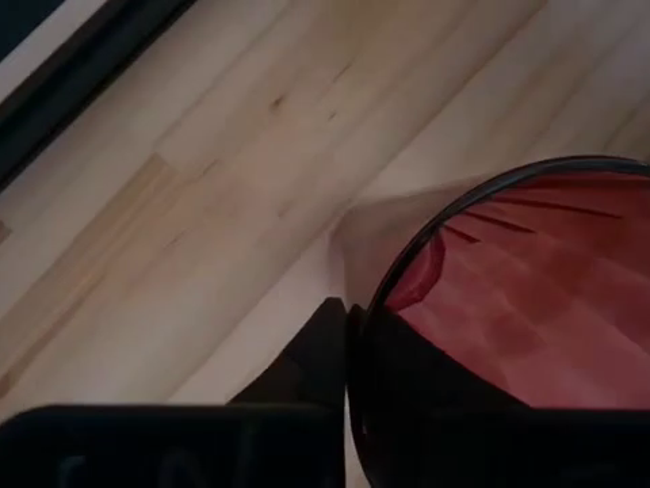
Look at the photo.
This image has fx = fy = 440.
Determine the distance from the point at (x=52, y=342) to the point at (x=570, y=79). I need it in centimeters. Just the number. 33.0
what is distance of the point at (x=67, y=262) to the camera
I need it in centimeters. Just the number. 21.9
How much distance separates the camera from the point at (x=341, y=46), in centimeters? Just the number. 24.1
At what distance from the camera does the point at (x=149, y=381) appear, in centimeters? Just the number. 23.0
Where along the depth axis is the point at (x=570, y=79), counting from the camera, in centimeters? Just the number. 26.9
